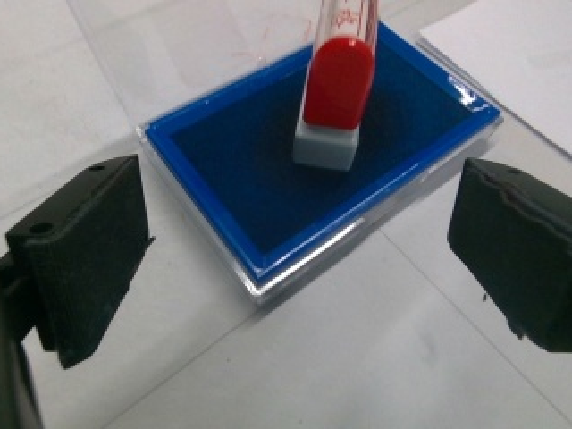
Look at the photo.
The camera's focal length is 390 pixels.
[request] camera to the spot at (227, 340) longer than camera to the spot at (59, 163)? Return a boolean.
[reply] False
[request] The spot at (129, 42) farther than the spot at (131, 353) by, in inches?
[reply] 3.0 in.
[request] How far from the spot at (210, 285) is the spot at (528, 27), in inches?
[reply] 9.1 in.
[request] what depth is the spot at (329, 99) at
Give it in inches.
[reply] 5.1 in.
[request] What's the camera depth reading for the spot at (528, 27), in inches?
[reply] 8.9 in.
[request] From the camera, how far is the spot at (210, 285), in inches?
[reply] 5.7 in.
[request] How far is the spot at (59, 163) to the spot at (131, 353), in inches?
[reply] 3.6 in.
